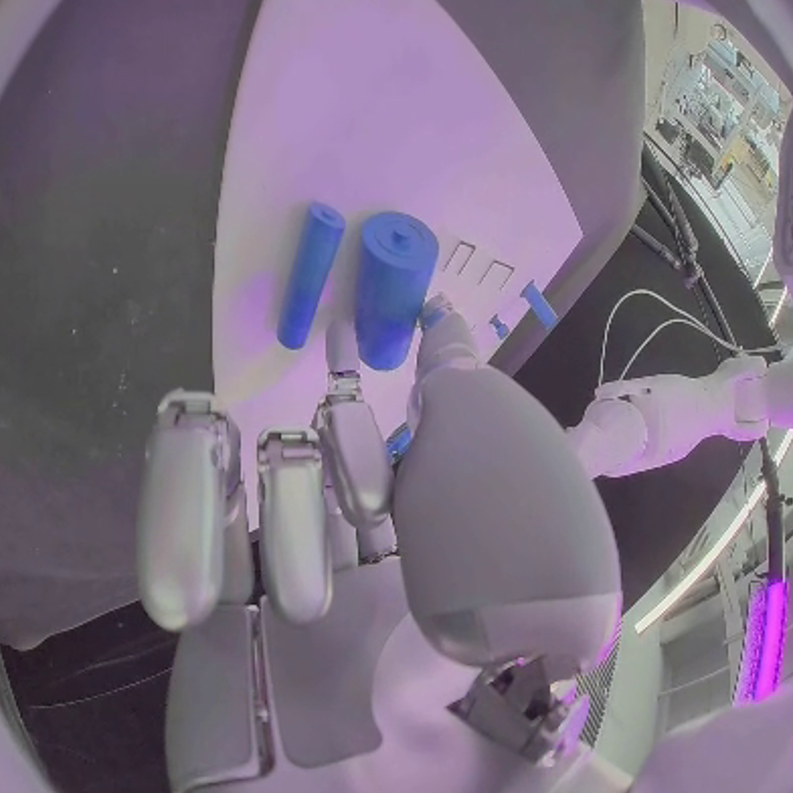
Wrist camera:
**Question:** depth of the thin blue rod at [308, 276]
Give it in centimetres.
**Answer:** 9

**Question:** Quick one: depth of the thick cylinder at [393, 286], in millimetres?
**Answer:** 107

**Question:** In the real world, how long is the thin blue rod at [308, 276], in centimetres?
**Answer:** 5

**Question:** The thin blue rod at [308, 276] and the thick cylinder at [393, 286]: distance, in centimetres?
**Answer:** 3

